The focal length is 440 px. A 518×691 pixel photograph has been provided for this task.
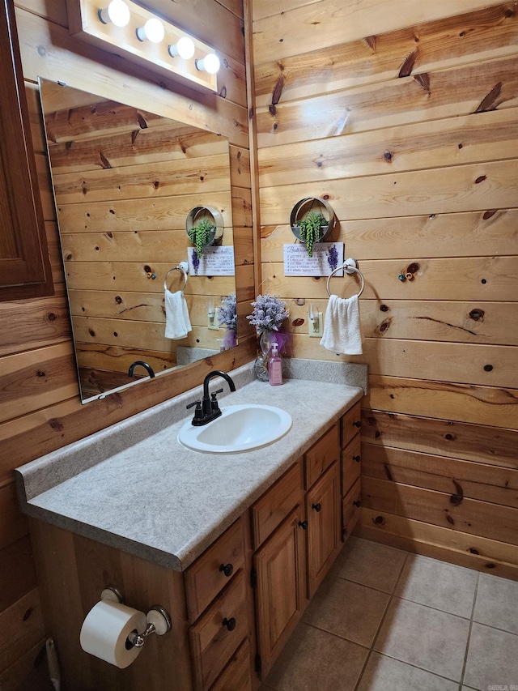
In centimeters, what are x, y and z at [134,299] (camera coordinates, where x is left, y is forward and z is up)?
(42, 151, 16)

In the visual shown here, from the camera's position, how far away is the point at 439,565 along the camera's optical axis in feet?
6.52

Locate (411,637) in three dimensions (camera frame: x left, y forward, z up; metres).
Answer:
(-0.56, 1.63, -1.07)

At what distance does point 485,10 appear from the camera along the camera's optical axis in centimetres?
154

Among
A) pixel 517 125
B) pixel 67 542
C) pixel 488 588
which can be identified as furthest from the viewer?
pixel 488 588

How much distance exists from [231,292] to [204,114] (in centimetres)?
72

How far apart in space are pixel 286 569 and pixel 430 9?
2.03 metres

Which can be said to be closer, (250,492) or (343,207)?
(250,492)

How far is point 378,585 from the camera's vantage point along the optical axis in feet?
6.20

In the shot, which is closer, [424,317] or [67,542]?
[67,542]

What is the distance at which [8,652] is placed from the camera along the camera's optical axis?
118 cm

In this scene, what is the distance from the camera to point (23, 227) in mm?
863

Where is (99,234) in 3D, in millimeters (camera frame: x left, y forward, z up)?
(493, 1375, 344)

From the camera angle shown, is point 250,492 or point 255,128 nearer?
point 250,492

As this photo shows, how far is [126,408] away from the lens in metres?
1.48

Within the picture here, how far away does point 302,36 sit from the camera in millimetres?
1849

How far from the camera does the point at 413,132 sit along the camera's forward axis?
1.71m

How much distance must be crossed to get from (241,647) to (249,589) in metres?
0.15

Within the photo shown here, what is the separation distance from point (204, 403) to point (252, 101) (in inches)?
54.5

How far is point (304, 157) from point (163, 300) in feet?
2.99

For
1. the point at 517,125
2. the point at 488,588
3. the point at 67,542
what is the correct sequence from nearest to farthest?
the point at 67,542 < the point at 517,125 < the point at 488,588

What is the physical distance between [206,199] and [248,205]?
1.05ft

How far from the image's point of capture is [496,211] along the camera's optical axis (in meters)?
1.63
